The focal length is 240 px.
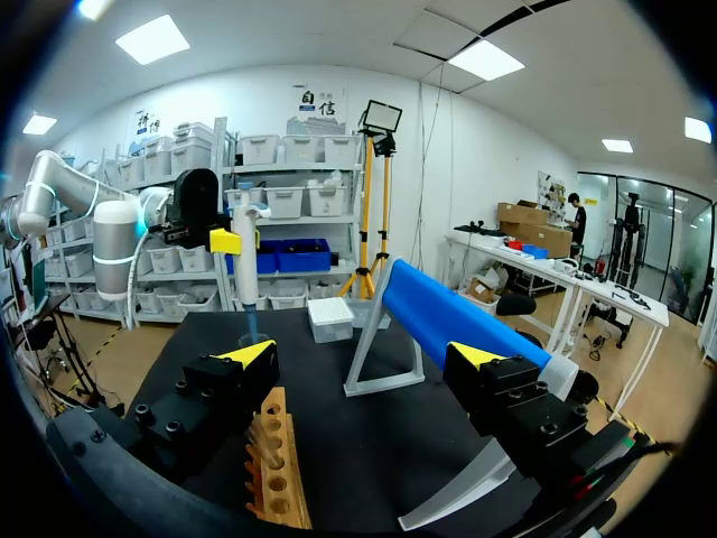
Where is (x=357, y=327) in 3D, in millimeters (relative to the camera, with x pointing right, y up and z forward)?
(-15, -184, 643)

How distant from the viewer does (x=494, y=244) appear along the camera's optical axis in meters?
1.881

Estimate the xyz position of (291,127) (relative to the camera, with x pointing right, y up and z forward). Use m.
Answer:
(-0.702, 1.322, 1.978)

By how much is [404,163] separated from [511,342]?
2546 mm

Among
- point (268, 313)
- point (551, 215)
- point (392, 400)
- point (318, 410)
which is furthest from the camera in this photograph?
point (551, 215)

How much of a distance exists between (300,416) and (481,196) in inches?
125.75

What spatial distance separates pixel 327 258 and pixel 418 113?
77.35 inches

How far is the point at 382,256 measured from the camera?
2.075 metres

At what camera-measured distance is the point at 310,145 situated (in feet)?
5.373

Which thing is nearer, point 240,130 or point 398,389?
point 398,389

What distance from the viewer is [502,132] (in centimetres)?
266.7

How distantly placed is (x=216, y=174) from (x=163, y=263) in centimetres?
91.8

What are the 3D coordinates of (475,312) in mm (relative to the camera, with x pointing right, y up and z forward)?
(97, -44, 186)

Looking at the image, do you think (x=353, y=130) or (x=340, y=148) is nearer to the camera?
(x=340, y=148)

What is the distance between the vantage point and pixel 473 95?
7.598 feet

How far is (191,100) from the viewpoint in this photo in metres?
1.545

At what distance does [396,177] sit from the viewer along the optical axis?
2.410 m

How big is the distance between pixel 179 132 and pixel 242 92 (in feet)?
2.835

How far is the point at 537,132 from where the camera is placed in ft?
9.562

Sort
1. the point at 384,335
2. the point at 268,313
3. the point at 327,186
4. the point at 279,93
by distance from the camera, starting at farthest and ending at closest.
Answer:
the point at 279,93, the point at 327,186, the point at 268,313, the point at 384,335

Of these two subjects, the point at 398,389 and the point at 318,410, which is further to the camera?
the point at 398,389

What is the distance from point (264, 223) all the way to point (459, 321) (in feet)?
5.594

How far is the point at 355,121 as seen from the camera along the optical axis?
84.30 inches
